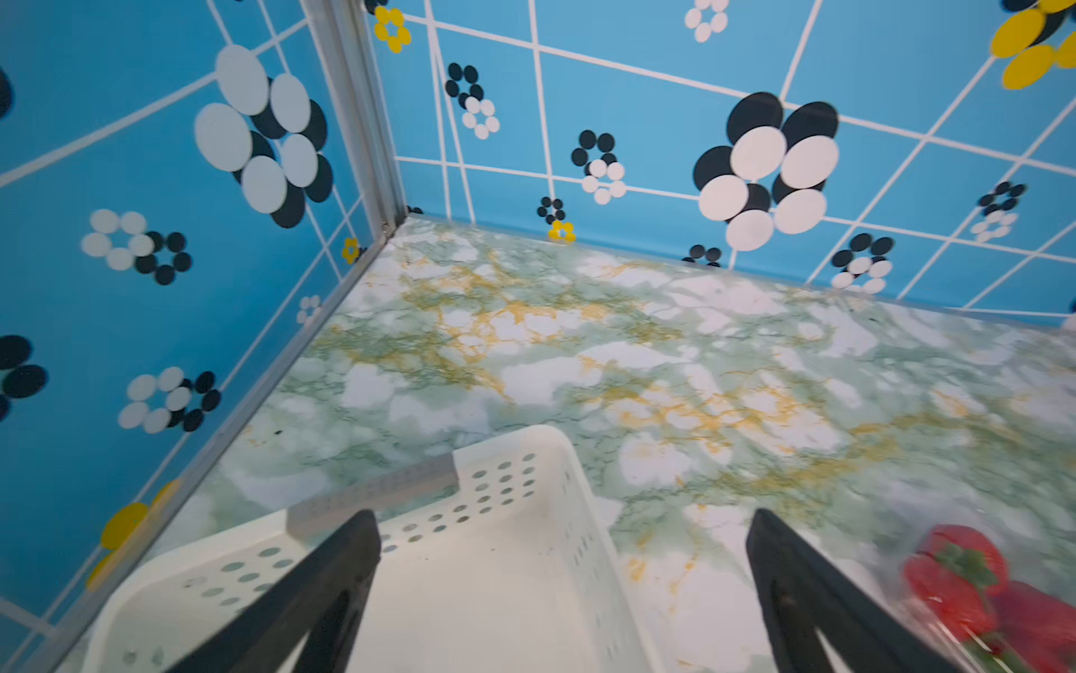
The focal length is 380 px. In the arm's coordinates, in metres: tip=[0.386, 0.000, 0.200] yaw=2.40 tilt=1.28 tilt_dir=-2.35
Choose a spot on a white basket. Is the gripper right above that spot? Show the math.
White basket: pixel (499, 592)
Where the gripper would land: (520, 651)
Offset right in the picture ≈ -0.015 m
Offset up in the picture ≈ 0.027 m
Picture right, in the arm's axes = (cos(yaw), sin(yaw)) = (cos(2.40), sin(2.40)) = (-0.737, 0.675)
Picture up, in the arm's axes = (-sin(yaw), cos(yaw)) = (-0.675, -0.737)
Move = offset right * picture right + offset up * picture up = -0.015 * (-0.737, 0.675) + 0.027 * (-0.675, -0.737) = (-0.007, -0.030) m
Goal = tip + move = (0.386, 0.000) + (-0.007, -0.030) = (0.379, -0.030) m
Distance to move = sqrt((-0.007)^2 + (-0.030)^2) = 0.031 m
Lined up (within 0.02 m)? 0.031 >= 0.02, so no
